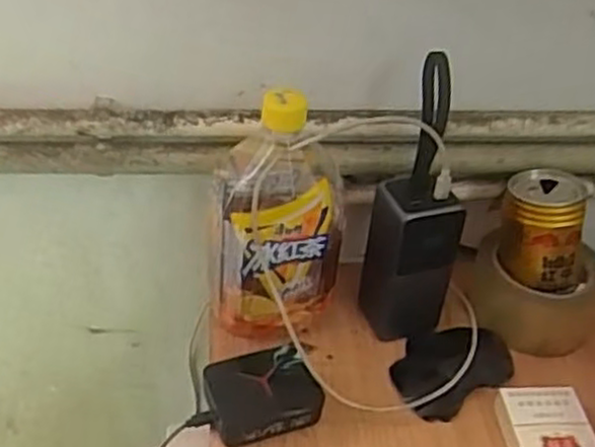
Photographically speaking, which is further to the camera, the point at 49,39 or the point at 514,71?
the point at 514,71

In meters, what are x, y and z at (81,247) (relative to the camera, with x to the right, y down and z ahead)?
(-0.191, 0.021, 0.670)

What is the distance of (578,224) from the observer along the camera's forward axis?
582mm

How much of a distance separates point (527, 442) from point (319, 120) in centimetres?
28.4

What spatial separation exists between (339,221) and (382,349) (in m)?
0.119

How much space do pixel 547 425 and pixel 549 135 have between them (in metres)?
0.234

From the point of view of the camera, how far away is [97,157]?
0.586m

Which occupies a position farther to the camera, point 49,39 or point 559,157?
point 559,157

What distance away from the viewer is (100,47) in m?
0.562

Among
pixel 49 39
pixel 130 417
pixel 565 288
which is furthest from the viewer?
pixel 130 417

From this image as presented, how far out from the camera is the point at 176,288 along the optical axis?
0.710 metres

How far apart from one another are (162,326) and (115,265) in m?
0.094

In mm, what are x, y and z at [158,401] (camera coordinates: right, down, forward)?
(-151, 193, 827)

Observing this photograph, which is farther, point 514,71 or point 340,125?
point 514,71

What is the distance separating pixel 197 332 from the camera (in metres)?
0.754

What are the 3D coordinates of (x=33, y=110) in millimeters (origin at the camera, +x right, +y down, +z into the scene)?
(-195, -83, 560)

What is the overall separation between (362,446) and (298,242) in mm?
150

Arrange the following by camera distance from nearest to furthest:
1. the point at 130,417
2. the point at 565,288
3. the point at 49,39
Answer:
the point at 49,39 < the point at 565,288 < the point at 130,417

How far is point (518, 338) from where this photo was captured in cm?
63.4

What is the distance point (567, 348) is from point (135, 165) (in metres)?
0.374

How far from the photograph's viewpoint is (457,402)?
587 mm

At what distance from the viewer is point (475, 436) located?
558 mm

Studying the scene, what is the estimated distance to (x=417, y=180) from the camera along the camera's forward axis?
568mm
